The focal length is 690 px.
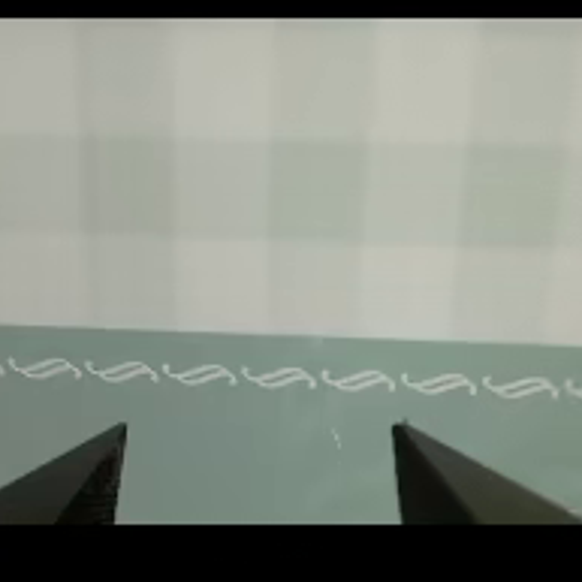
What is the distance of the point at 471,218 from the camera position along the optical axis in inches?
11.97

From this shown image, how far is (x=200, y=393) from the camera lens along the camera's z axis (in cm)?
32.2

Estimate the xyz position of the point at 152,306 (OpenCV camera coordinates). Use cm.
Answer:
(-6.3, 0.7, 31.3)

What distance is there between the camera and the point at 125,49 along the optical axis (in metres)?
0.286

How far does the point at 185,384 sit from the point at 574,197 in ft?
0.624

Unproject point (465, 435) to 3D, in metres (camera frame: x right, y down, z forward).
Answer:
(0.081, 0.068, 0.325)

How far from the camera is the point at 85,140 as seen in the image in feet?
0.970

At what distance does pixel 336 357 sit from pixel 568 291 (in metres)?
0.106

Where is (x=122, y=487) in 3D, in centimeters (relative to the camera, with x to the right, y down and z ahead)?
(-8.2, 9.5, 32.8)

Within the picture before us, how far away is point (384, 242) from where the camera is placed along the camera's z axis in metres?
0.306

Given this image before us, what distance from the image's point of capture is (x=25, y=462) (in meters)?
0.325

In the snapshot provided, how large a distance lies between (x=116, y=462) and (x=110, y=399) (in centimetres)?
14.7

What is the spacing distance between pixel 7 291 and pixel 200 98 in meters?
0.124

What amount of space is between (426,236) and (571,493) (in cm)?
14.1

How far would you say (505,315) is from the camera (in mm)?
313

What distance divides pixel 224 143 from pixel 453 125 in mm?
96

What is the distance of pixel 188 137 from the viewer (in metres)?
0.296

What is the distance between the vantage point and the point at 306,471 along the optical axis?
328 mm
